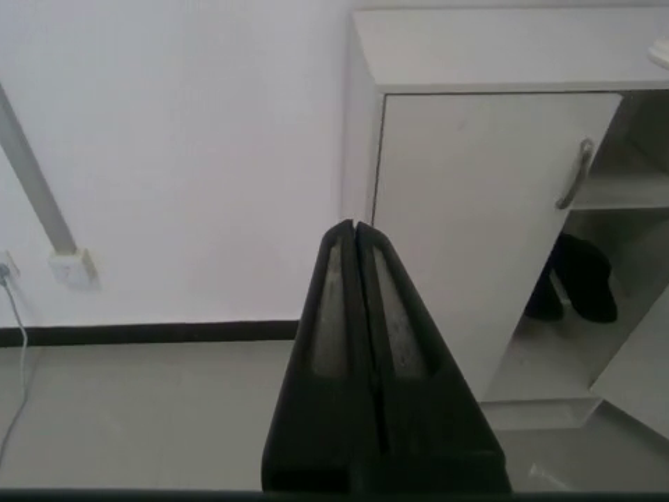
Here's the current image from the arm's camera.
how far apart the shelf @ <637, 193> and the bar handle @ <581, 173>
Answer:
25.9 centimeters
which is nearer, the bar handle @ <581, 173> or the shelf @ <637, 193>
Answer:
That's the bar handle.
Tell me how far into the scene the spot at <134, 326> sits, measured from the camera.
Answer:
Around 122.1 centimeters.
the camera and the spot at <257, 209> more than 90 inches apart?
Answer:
no
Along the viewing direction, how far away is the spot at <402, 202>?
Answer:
Roughly 61.9 centimeters from the viewpoint.
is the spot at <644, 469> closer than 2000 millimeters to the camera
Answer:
yes
